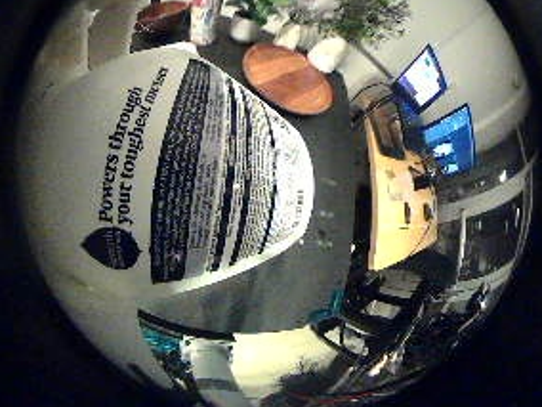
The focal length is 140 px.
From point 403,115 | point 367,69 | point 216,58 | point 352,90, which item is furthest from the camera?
point 352,90

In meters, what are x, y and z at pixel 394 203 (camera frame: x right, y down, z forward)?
(0.475, 0.034, 0.457)

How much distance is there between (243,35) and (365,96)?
2.036 feet

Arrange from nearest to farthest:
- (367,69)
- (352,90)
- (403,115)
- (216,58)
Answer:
(216,58), (403,115), (367,69), (352,90)

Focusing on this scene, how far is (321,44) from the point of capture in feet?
0.75

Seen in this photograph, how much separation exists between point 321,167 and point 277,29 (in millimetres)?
563

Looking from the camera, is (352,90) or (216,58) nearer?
(216,58)

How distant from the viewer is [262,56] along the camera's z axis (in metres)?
0.23

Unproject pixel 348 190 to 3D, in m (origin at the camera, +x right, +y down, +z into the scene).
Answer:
(0.199, -0.026, 0.343)

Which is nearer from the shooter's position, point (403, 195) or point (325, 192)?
point (325, 192)

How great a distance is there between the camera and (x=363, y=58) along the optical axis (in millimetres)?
321

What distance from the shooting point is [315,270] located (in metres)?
0.30

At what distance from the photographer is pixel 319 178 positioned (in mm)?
312

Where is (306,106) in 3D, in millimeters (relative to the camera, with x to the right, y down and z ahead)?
(82, -219, 271)

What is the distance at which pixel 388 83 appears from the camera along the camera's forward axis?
393mm

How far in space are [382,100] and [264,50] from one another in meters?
0.50

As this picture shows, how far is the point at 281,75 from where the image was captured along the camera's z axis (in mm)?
250

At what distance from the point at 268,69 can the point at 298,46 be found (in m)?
0.33

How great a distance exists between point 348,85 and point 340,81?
0.17 metres

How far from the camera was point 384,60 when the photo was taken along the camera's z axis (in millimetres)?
286

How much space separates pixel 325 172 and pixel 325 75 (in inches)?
15.92

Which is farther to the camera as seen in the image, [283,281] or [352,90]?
[352,90]

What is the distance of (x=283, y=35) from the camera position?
0.22m
